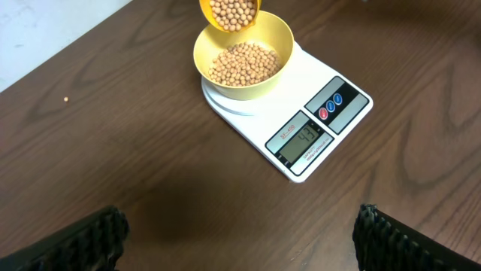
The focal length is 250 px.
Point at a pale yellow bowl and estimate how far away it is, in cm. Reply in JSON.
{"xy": [271, 33], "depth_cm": 31.4}
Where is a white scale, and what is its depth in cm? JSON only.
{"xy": [294, 123], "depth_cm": 30.3}
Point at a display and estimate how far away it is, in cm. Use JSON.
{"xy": [306, 136], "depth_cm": 29.6}
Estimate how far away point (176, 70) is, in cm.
39.2
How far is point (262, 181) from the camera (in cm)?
29.6
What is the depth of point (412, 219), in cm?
25.9
